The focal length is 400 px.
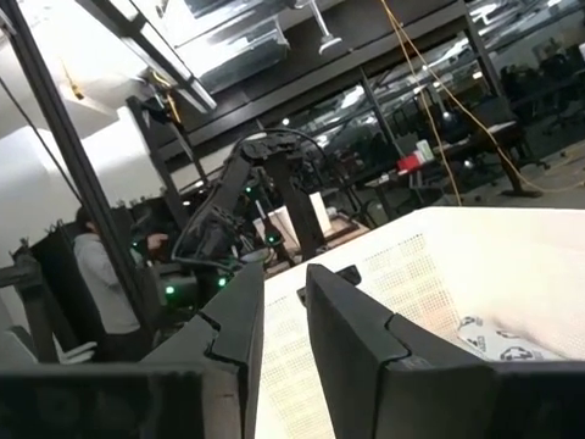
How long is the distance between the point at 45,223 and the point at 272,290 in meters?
3.928

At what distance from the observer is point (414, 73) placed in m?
4.675

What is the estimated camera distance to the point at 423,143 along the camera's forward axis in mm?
4622

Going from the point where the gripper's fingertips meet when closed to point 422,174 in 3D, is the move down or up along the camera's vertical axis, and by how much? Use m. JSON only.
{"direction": "up", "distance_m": 0.518}

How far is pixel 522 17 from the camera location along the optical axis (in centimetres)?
454.5

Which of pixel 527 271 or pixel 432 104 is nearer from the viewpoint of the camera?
pixel 527 271

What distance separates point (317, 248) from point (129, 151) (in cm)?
351.2

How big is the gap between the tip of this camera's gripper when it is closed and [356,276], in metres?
0.388

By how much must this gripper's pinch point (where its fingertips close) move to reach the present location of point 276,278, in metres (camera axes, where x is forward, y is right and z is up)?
(0.382, -0.021, -0.055)

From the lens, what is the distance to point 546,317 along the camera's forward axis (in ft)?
1.119

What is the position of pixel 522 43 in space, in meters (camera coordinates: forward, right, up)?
(4.548, 2.496, 1.925)

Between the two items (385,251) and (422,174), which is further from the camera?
(422,174)

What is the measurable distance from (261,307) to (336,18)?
17.053ft

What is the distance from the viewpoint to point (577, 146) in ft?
14.652

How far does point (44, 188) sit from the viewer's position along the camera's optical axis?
3615mm

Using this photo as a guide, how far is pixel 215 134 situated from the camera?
4.703 metres

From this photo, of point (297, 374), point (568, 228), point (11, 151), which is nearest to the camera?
point (568, 228)

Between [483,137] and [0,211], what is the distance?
510.3cm

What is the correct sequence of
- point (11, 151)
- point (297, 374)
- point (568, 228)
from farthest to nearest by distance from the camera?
1. point (11, 151)
2. point (297, 374)
3. point (568, 228)

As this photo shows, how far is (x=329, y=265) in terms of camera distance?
19.30 inches

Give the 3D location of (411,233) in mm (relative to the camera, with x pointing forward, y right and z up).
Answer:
(494, 142, -17)

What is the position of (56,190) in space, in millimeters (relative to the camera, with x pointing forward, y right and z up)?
(3609, -2274, 276)

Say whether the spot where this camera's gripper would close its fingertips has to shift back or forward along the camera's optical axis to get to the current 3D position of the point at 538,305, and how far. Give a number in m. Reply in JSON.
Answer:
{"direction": "forward", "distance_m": 0.236}

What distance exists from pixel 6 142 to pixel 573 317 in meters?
4.557

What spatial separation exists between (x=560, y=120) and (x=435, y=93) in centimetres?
131.2

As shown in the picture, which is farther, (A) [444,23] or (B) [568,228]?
(A) [444,23]

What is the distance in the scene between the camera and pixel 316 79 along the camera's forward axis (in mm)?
4673
